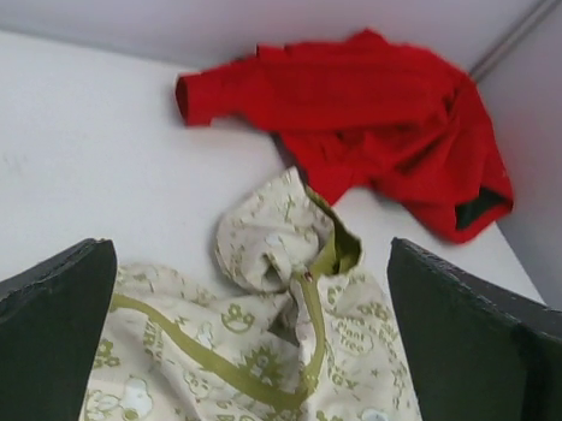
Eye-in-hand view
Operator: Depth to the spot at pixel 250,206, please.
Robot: 24.0 inches
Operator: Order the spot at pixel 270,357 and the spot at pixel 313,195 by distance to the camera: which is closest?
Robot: the spot at pixel 270,357
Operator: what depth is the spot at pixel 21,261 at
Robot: 17.6 inches
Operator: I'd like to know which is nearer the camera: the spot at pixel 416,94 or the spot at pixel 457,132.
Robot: the spot at pixel 416,94
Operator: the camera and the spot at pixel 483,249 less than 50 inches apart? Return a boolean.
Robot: true
